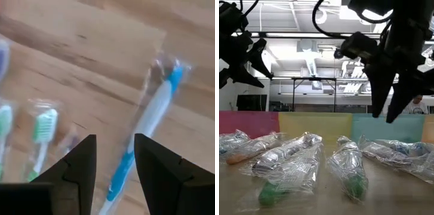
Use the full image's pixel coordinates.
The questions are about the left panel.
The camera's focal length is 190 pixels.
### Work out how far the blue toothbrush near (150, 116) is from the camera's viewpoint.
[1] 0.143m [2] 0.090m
[1]

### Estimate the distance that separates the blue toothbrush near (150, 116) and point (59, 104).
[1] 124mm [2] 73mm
[2]

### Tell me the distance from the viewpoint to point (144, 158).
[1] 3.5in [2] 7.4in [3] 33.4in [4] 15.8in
[1]

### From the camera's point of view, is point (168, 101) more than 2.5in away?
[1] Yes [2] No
[1]

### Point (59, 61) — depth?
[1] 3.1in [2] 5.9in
[2]

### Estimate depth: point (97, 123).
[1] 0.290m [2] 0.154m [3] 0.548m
[2]

